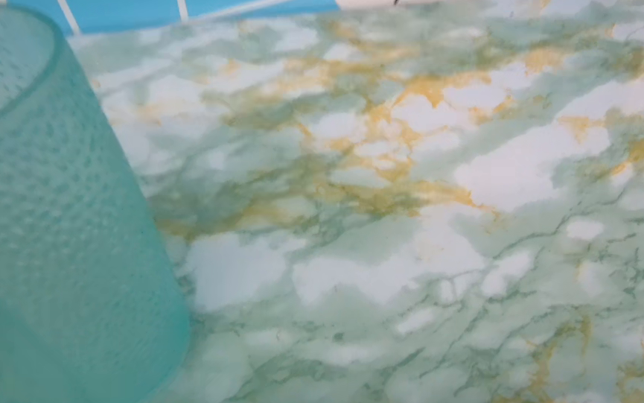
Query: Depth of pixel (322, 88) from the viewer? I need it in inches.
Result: 12.8
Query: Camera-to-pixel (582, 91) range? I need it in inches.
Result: 11.1
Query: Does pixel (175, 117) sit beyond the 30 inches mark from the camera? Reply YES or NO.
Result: NO
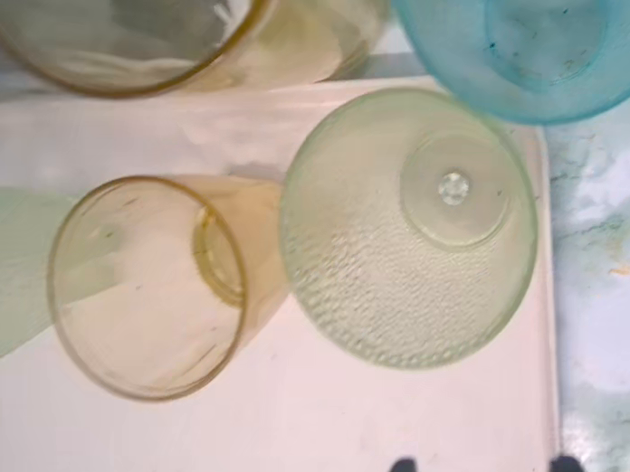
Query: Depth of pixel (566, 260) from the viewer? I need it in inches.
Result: 10.1
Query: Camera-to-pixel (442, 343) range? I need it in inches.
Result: 7.1
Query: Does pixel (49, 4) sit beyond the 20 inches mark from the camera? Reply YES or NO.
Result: NO
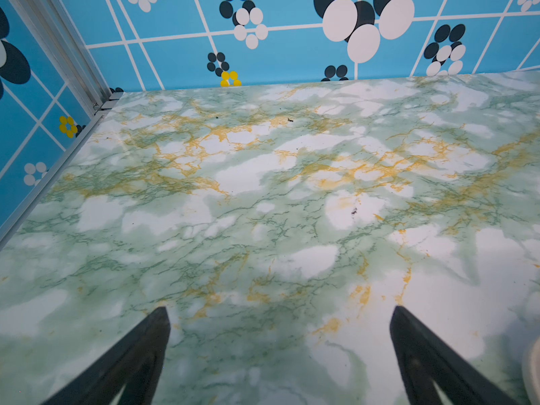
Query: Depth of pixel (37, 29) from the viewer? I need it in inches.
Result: 12.4
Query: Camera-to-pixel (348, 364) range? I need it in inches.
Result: 5.8
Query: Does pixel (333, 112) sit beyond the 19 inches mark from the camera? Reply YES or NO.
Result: NO
